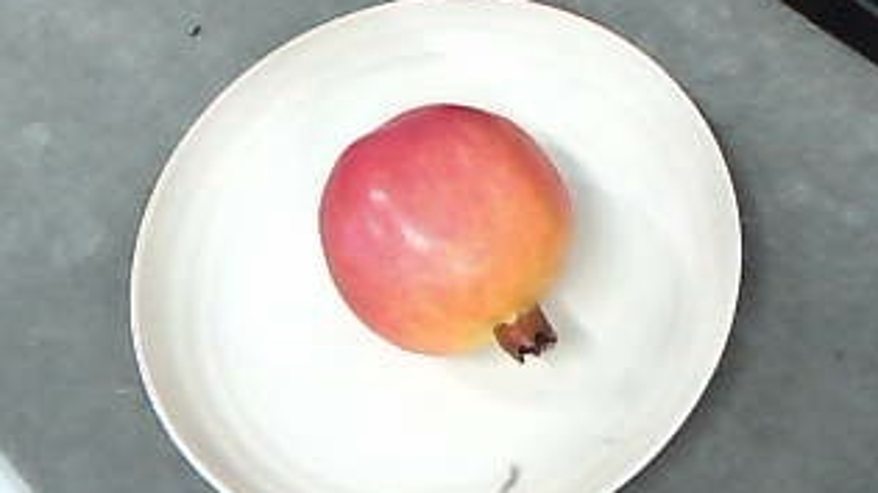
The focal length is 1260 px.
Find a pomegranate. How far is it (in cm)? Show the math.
Pixel: (441, 201)
Edges: (434, 353), (455, 106)
Size in pixels = sqrt((455 - 434)^2 + (353 - 106)^2) = 248 px
Physical size: about 7.7 cm
Distance from the camera = focal length * physical size / size in pixels = 1260 * 7.7 / 248 = 39.1 cm
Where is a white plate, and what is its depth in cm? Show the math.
Pixel: (338, 435)
Edges: (132, 274), (740, 274)
Size in pixels = 740 - 132 = 608 px
Physical size: about 20.1 cm
Distance from the camera = focal length * physical size / size in pixels = 1260 * 20.1 / 608 = 41.7 cm
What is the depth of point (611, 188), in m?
0.43
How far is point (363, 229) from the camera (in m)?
0.38
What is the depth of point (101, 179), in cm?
47.3
